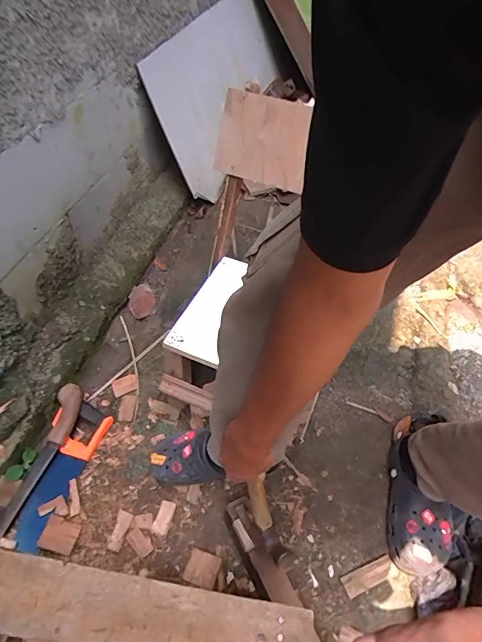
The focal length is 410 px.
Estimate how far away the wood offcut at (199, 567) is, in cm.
73.4
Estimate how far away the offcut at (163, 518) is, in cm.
78.7
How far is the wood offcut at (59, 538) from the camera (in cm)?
75.2
